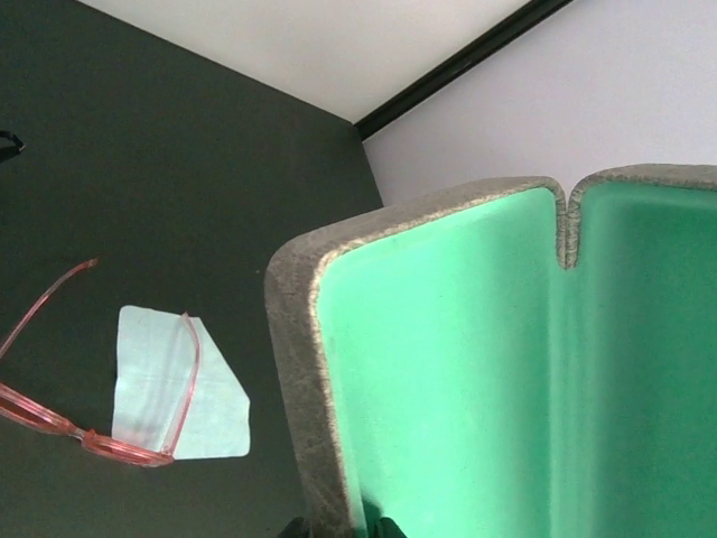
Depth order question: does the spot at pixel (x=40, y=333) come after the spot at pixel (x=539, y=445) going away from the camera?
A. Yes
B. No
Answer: A
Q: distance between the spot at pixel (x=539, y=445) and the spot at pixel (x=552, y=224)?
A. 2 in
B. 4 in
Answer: A
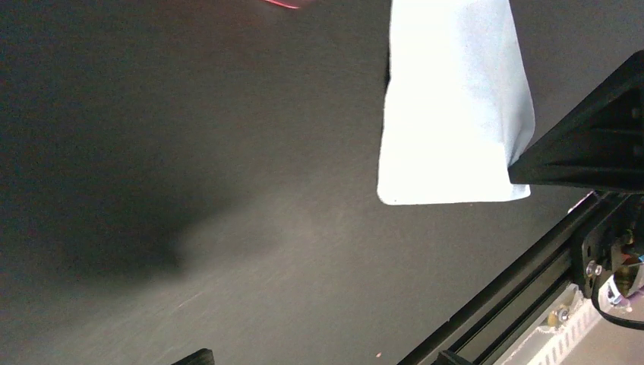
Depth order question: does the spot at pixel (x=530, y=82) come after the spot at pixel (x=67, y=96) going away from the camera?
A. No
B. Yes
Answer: B
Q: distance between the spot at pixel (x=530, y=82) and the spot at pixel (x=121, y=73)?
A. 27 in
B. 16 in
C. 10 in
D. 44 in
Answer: C
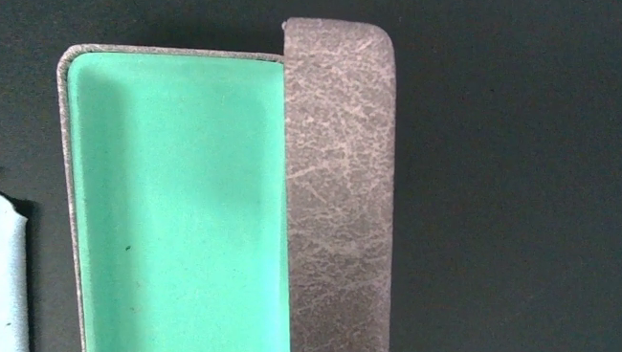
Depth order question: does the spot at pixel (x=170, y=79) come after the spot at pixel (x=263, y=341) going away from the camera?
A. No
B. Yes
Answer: A
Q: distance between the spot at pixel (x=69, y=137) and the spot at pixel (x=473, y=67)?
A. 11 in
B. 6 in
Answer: B
